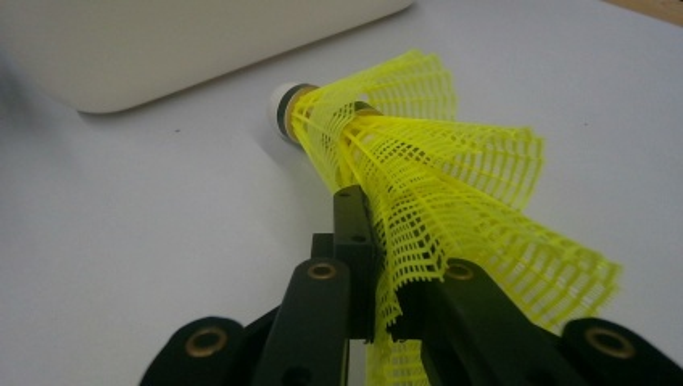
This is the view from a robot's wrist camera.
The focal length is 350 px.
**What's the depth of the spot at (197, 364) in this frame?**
That's 5.2 centimeters.

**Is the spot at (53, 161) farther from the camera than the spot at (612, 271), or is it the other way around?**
I think the spot at (53, 161).

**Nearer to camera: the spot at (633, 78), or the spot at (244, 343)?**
Going with the spot at (244, 343).

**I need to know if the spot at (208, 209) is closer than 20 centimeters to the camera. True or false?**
true

